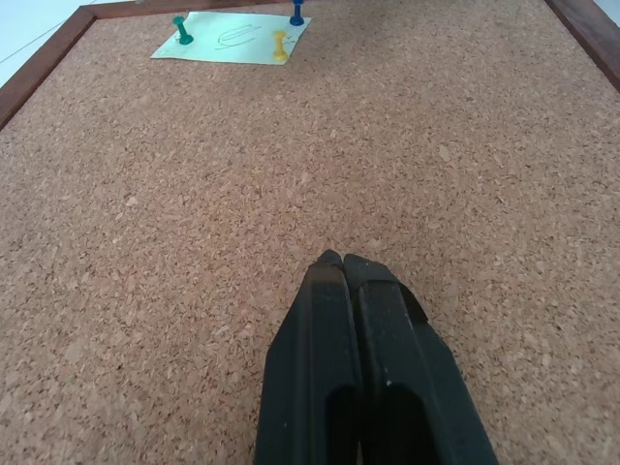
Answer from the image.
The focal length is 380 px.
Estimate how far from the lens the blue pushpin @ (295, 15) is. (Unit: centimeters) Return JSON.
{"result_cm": 20.1}
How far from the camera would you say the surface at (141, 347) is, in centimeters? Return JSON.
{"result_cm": 9.9}
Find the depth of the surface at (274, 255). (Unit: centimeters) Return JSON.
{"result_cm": 11.3}
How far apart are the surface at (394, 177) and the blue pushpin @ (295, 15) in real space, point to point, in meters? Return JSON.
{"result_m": 0.128}
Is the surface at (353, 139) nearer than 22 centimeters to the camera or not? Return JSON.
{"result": true}
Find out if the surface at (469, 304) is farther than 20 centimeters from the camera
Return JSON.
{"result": false}
